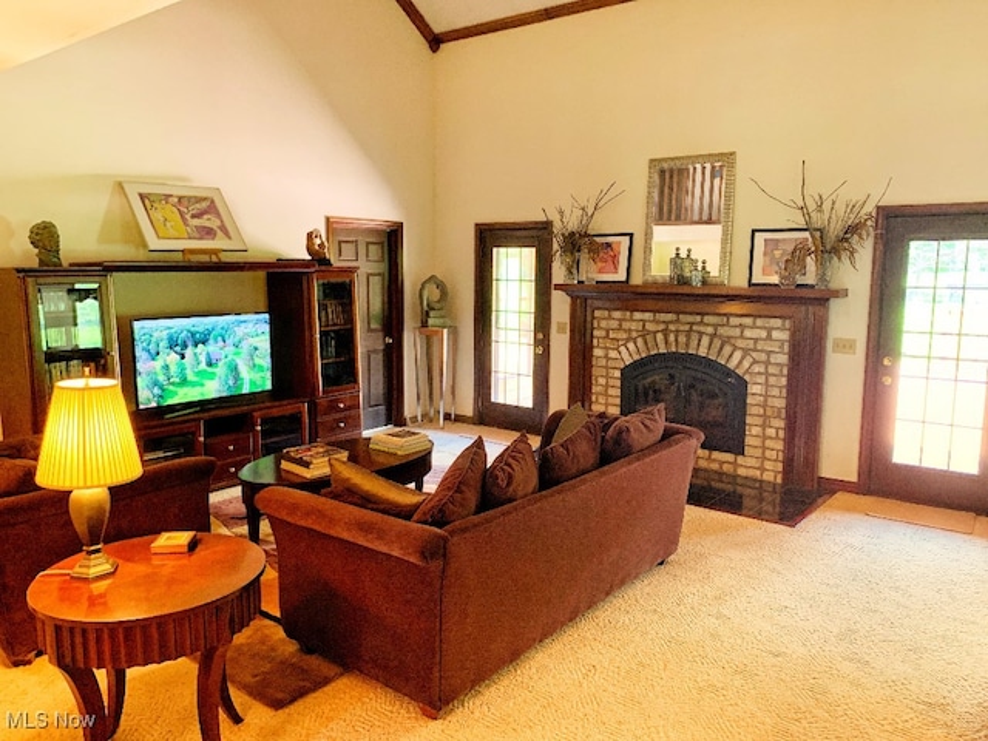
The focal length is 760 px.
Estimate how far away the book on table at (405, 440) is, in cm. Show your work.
Edges: (369, 441), (433, 442)
Physical size: about 39.8 cm
Size in pixels = sqrt((433 - 369)^2 + (442 - 441)^2) = 64 px
Depth = focal length * physical size / size in pixels = 760 * 39.8 / 64 = 472.6 cm
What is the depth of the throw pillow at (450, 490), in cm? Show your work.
Edges: (482, 439), (418, 523)
Physical size: about 40.1 cm
Size in pixels = sqrt((482 - 418)^2 + (523 - 439)^2) = 106 px
Depth = focal length * physical size / size in pixels = 760 * 40.1 / 106 = 287.5 cm
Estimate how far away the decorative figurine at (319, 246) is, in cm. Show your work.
Edges: (312, 229), (320, 265)
Physical size: about 31.0 cm
Size in pixels = sqrt((320 - 312)^2 + (265 - 229)^2) = 37 px
Depth = focal length * physical size / size in pixels = 760 * 31.0 / 37 = 636.8 cm
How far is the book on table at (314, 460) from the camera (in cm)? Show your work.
Edges: (279, 467), (348, 454)
Physical size: about 39.5 cm
Size in pixels = sqrt((348 - 279)^2 + (467 - 454)^2) = 70 px
Depth = focal length * physical size / size in pixels = 760 * 39.5 / 70 = 428.9 cm
